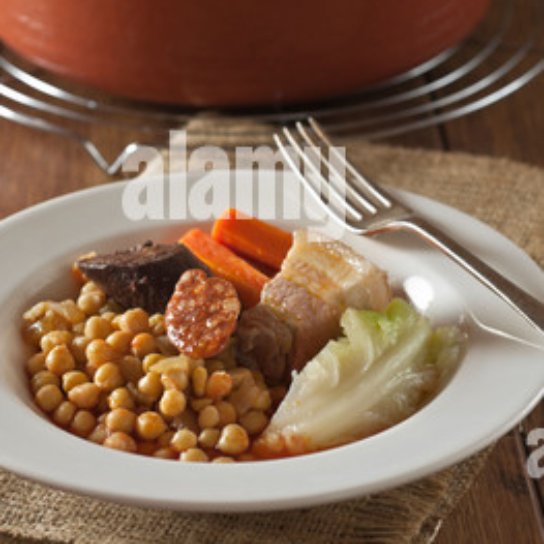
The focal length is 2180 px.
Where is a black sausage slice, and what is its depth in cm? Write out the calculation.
Position in the image: (141, 274)
Edges: (85, 278), (207, 269)
Apparent size = sqrt((207 - 85)^2 + (278 - 269)^2) = 122 px
Real size ≈ 5.0 cm
Depth = focal length * real size / apparent size = 2180 * 5.0 / 122 = 89.3 cm
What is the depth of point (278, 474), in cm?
79.0
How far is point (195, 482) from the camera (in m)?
0.785
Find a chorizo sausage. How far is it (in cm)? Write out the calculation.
Position in the image: (201, 315)
Edges: (195, 358), (207, 276)
Apparent size = sqrt((207 - 195)^2 + (358 - 276)^2) = 83 px
Real size ≈ 3.3 cm
Depth = focal length * real size / apparent size = 2180 * 3.3 / 83 = 86.7 cm
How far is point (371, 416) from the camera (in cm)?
83.9
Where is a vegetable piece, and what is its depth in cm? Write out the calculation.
Position in the image: (365, 381)
Edges: (261, 449), (456, 327)
Apparent size = sqrt((456 - 261)^2 + (449 - 327)^2) = 230 px
Real size ≈ 9.0 cm
Depth = focal length * real size / apparent size = 2180 * 9.0 / 230 = 85.3 cm
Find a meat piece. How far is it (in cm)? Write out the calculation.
Position in the image: (307, 305)
Edges: (247, 365), (358, 255)
Apparent size = sqrt((358 - 247)^2 + (365 - 255)^2) = 156 px
Real size ≈ 6.3 cm
Depth = focal length * real size / apparent size = 2180 * 6.3 / 156 = 88.0 cm
